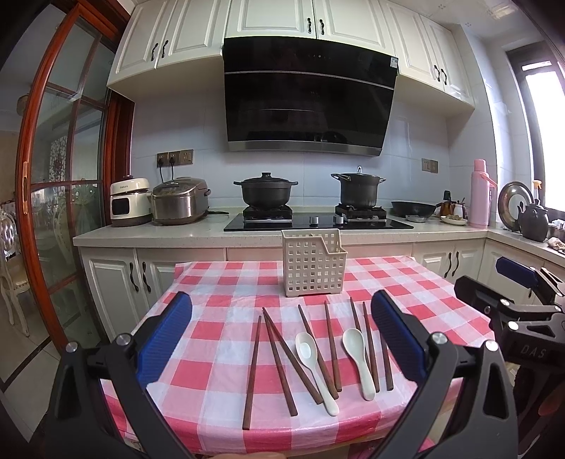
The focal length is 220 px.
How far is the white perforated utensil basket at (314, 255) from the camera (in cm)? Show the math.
Physical size ≈ 14.6 cm
Edge pixels: (283, 263), (345, 260)
Size in the image = √((345 - 283)² + (263 - 260)²) = 62 px
Depth = focal length · physical size / size in the image = 220 · 14.6 / 62 = 51.8 cm
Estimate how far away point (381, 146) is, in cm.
115.5
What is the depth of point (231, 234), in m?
0.740
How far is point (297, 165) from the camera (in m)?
1.269
